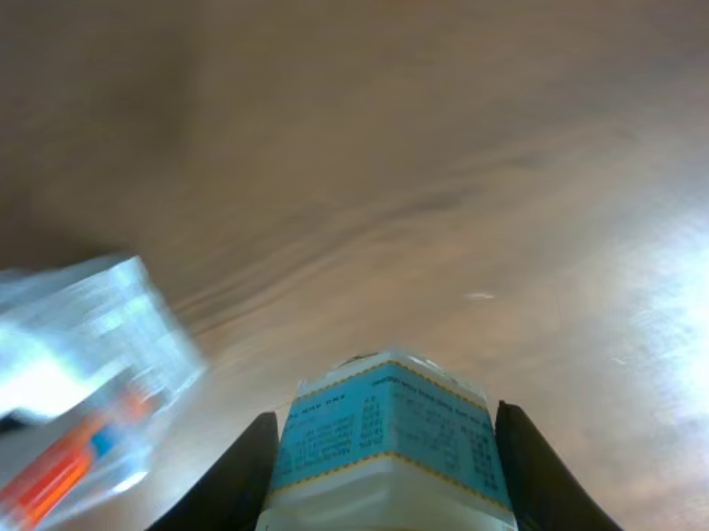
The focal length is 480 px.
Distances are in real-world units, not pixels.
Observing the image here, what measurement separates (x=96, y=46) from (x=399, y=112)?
0.635 feet

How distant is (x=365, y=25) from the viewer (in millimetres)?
264

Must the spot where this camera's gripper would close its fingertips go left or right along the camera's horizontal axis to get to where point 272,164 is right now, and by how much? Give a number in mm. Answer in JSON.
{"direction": "left", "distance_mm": 52}

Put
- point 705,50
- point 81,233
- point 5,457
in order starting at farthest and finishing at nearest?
point 81,233, point 5,457, point 705,50

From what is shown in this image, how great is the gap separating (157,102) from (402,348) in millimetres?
221

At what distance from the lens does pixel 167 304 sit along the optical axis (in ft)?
1.114

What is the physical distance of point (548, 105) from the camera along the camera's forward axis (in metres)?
0.257

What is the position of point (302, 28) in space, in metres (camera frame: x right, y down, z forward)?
(-0.030, -0.135, 0.271)

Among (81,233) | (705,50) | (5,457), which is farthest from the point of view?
(81,233)

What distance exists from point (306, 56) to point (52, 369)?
22.0cm

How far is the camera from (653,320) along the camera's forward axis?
279 mm

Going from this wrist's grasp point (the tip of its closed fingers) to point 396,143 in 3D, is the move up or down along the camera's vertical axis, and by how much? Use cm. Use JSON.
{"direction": "up", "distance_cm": 10.5}

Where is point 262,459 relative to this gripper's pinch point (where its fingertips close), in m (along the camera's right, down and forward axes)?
(-0.017, -0.002, -0.015)

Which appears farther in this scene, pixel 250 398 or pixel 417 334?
pixel 250 398

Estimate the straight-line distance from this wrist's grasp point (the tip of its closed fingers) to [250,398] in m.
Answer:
0.274

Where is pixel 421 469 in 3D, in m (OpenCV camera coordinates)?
(0.010, 0.029, 0.068)

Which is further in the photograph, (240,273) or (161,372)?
(240,273)

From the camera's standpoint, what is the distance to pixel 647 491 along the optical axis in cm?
31.1

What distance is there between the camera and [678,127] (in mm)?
248

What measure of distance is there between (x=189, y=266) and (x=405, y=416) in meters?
0.280

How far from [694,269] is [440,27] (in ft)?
0.645

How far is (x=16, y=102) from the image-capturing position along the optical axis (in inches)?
12.57

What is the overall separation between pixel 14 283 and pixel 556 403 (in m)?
0.318

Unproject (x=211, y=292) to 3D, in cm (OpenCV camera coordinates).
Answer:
(-9.8, 1.9, 33.0)

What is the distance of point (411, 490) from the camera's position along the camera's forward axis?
6.5 cm

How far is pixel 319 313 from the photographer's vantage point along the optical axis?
31.9 cm
